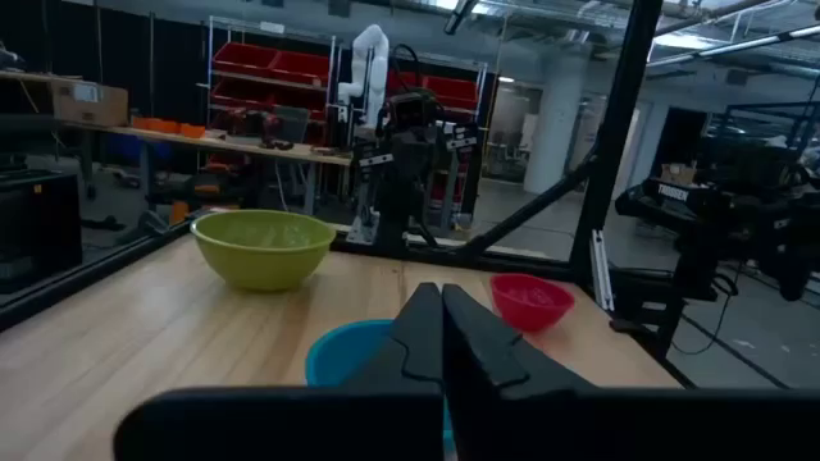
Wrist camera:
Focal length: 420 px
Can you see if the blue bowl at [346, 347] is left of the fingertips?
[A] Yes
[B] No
[A]
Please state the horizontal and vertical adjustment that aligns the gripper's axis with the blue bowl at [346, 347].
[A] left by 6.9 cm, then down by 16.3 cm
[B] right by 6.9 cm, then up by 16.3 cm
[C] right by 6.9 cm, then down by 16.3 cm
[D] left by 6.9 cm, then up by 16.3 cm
[A]
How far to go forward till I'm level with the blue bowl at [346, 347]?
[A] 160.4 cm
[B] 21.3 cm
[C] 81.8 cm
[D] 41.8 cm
[B]
